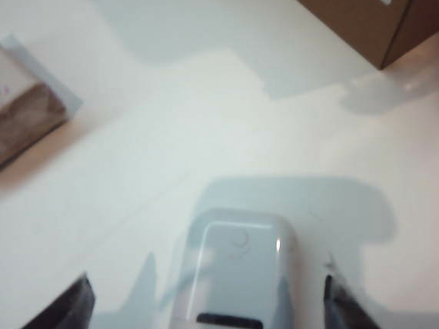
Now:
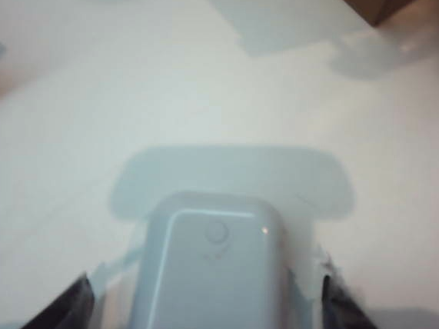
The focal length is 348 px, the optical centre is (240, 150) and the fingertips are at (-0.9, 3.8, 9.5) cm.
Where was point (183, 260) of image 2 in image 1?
[214, 260]
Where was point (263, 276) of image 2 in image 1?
[275, 273]
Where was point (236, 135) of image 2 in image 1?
[260, 163]
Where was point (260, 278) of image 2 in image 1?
[273, 275]
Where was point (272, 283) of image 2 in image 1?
[282, 279]
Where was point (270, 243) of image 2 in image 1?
[281, 247]
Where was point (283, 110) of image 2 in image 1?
[299, 142]
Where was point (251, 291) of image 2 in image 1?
[266, 285]
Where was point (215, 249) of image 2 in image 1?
[238, 251]
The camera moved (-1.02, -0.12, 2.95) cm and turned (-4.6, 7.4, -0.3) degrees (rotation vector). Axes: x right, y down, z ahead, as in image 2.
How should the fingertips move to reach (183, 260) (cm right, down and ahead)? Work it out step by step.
Same point in image 1: (214, 260)
Lens distortion: small
Without the rotation = (214, 260) rotated by (4.6, -7.4, 0.3) degrees = (169, 231)
Parallax in y = 231 - 260 = -29 px
Pixels from centre = 231 - 150 = 81 px
Depth = (focal length * move down - pixels from centre * move ahead) / parallax = (348 * (-0.12) - 81 * 2.95) / (-29) = (-41.76 - 238.95) / (-29) = -280.71 / (-29) = 9.7 cm
Right of the camera = (x - centre x) * depth / focal length = (183 - 240) * 9.7 / 348 = -1.6 cm
Down from the camera = (y - centre y) * depth / focal length = (260 - 150) * 9.7 / 348 = 3.1 cm
Offset = (right, down, depth) - fingertips = (-1.6, 3.1, 9.7) - (-0.9, 3.8, 9.5) = (-0.7, -0.7, 0.2) cm
Between the fingers? maybe
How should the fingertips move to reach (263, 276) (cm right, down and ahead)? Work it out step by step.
Same point in image 1: (275, 273)
Lens distortion: small
Without the rotation = (275, 273) rotated by (4.6, -7.4, 0.3) degrees = (229, 242)
Parallax in x = 229 - 263 = -34 px
Pixels from centre = 229 - 240 = -11 px
Depth = (focal length * move right - pixels from centre * move ahead) / parallax = (348 * (-1.02) - (-11) * 2.95) / (-34) = (-354.96 - (-32.45)) / (-34) = -322.51 / (-34) = 9.5 cm
Right of the camera = (x - centre x) * depth / focal length = (263 - 240) * 9.5 / 348 = 0.6 cm
Down from the camera = (y - centre y) * depth / focal length = (276 - 150) * 9.5 / 348 = 3.4 cm
Offset = (right, down, depth) - fingertips = (0.6, 3.4, 9.5) - (-0.9, 3.8, 9.5) = (1.5, -0.4, 0.0) cm
Between the fingers? yes
